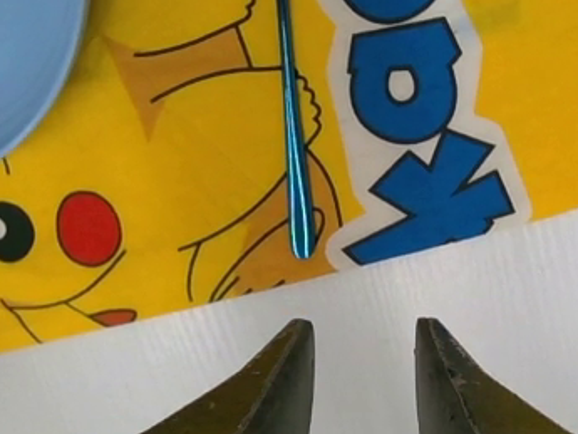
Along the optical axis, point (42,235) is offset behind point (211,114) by 43mm.
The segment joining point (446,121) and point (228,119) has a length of 90mm.
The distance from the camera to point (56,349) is 344mm.
